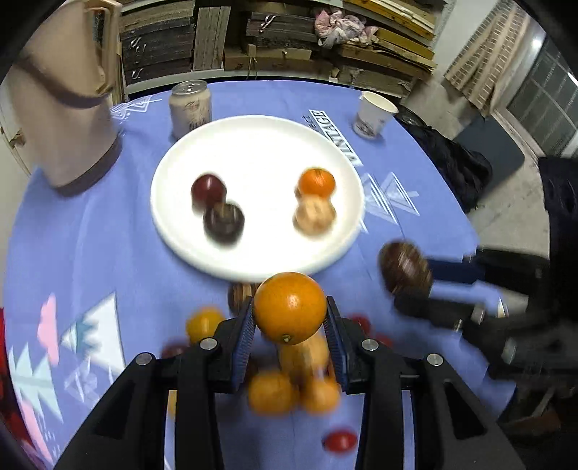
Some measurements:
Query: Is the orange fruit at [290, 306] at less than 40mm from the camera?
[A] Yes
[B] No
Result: [B]
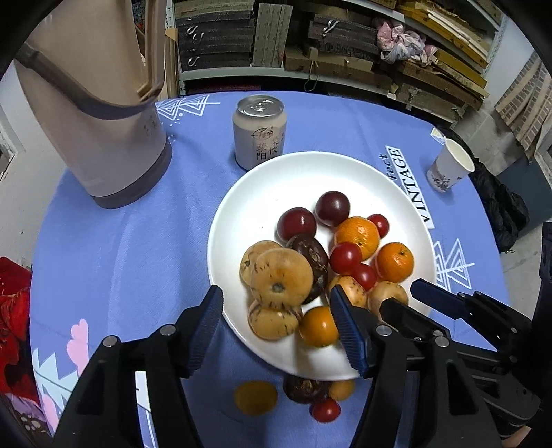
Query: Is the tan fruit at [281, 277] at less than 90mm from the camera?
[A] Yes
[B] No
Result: [B]
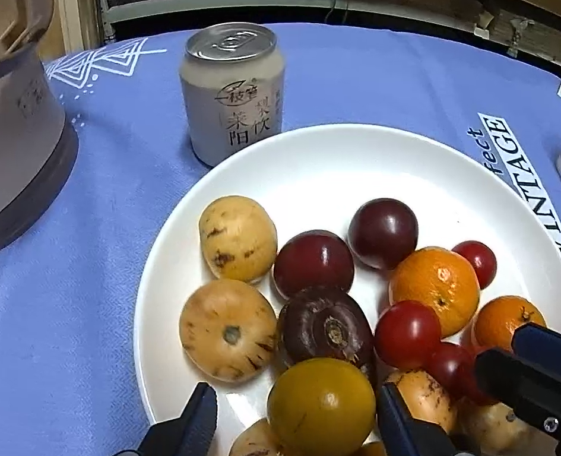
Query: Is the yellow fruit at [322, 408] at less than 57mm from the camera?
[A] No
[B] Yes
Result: [A]
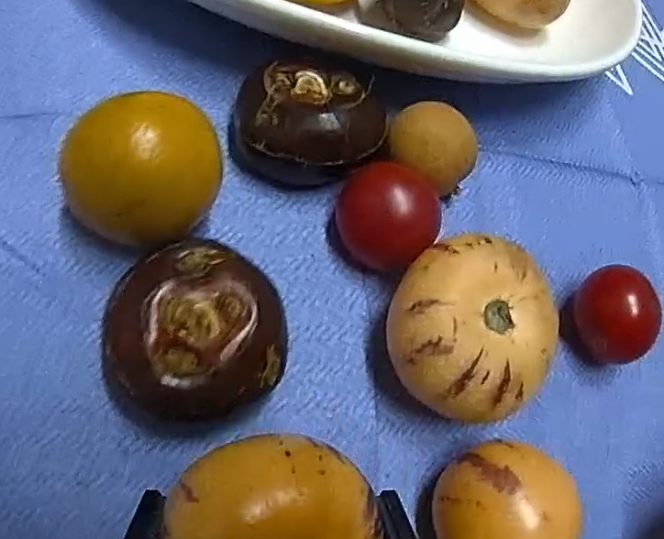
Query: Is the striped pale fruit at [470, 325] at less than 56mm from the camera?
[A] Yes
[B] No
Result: [B]
